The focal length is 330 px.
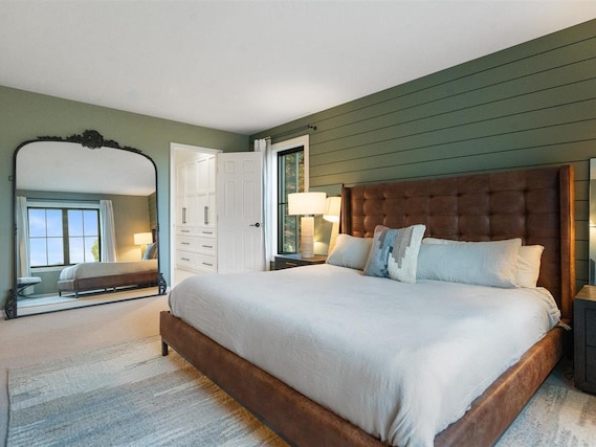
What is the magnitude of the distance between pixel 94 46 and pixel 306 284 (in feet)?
8.59

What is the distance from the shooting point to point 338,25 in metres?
2.48

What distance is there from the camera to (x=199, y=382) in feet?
7.06

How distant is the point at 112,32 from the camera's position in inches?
101

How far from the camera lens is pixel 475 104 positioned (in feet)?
9.80

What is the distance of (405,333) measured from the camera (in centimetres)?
133

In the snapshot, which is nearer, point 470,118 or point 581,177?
point 581,177

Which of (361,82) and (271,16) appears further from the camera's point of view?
(361,82)

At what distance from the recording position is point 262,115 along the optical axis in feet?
15.1

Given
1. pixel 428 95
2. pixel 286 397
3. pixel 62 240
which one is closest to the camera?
pixel 286 397

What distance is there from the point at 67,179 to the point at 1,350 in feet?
6.99

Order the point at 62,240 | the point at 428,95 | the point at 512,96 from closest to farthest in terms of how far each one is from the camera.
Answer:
the point at 512,96
the point at 428,95
the point at 62,240

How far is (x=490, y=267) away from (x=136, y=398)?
2430 millimetres

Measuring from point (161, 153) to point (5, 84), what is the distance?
69.0 inches

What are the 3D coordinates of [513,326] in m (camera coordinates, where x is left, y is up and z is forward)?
(-1.08, -0.51, 1.67)

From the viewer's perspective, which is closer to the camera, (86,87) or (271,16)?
(271,16)

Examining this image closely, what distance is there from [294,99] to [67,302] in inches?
145

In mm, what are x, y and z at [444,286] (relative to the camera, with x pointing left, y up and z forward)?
(-1003, -431, 2284)

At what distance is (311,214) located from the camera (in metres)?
4.01

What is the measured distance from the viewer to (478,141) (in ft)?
9.77

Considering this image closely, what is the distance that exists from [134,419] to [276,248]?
362cm

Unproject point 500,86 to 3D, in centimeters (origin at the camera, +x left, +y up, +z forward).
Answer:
(-172, 117, 285)

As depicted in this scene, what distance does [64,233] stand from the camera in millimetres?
4027
